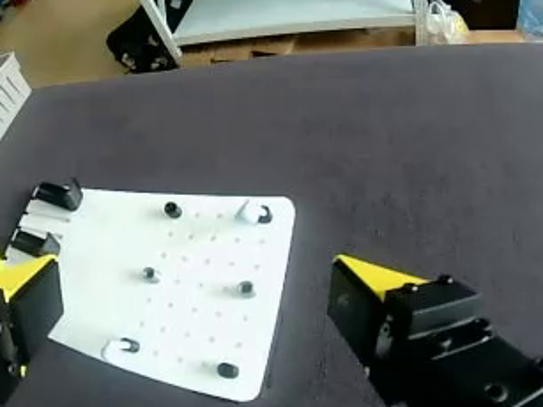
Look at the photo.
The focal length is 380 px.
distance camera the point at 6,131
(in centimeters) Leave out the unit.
47.9

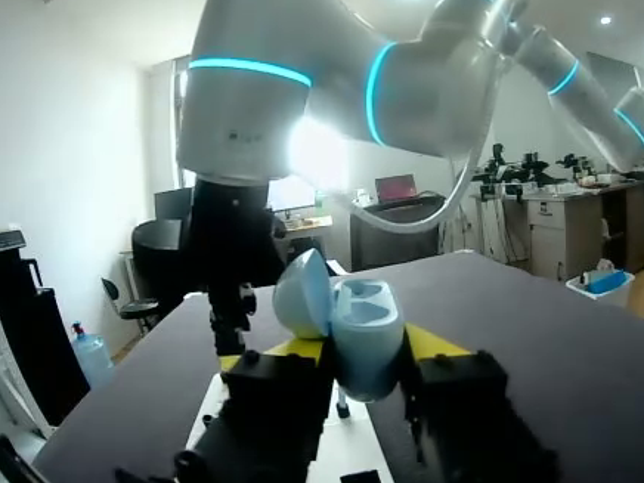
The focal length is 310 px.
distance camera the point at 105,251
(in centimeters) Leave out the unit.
191.0

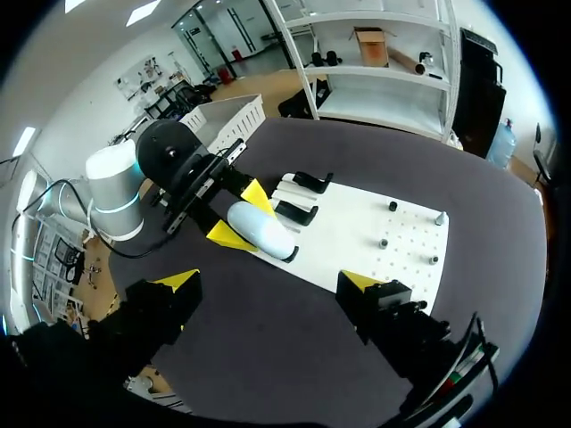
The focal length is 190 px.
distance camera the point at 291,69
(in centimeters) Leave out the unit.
271.9

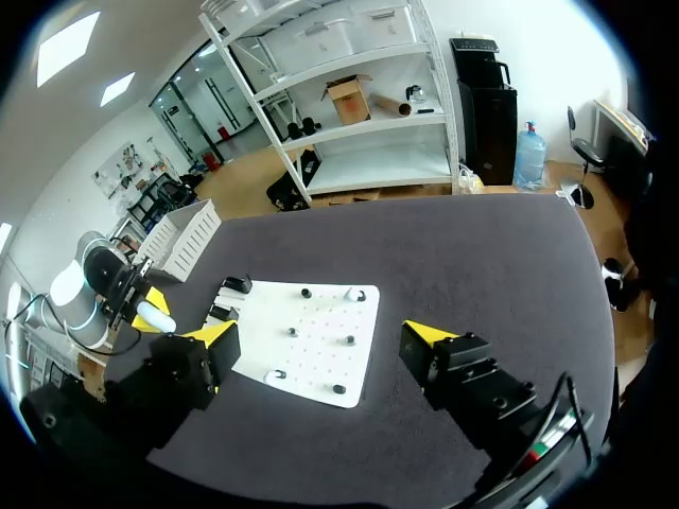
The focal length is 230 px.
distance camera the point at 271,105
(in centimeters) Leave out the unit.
293.3

